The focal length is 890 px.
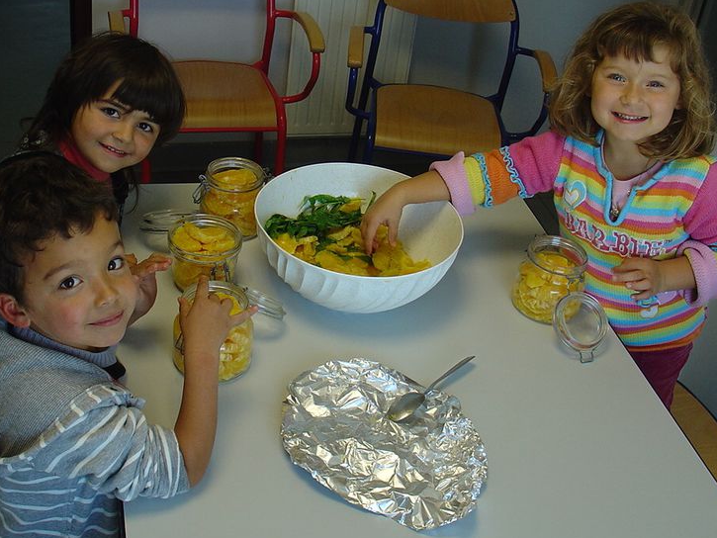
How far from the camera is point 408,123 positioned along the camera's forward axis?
2641mm

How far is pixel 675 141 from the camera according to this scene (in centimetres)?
145

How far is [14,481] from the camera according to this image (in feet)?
3.41

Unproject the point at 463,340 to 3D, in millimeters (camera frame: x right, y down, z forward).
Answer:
(161, 110, 1380)

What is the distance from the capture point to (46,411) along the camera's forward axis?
1.01 meters

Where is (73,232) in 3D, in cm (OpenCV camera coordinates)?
(-34, -4, 106)

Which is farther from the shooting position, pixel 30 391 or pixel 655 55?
pixel 655 55

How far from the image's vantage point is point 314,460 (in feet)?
3.65

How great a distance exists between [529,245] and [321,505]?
61 cm

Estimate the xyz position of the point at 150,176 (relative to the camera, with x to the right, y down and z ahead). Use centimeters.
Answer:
(-68, -30, 289)

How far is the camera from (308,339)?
1.34 m

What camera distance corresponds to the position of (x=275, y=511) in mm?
1060

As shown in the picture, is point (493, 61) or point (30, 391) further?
point (493, 61)

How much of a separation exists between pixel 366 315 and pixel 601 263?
45 cm

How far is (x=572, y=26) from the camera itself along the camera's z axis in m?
3.34

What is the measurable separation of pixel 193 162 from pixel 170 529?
229cm

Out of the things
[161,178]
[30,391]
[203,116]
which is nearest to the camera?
[30,391]

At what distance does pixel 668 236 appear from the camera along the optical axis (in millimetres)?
1504

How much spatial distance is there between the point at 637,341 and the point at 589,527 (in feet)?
1.85

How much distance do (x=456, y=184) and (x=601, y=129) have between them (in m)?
0.27

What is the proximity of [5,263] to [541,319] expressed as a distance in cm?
82

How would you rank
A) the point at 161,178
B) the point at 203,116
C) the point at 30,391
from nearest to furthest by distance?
the point at 30,391 < the point at 203,116 < the point at 161,178

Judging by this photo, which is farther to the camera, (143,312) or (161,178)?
(161,178)
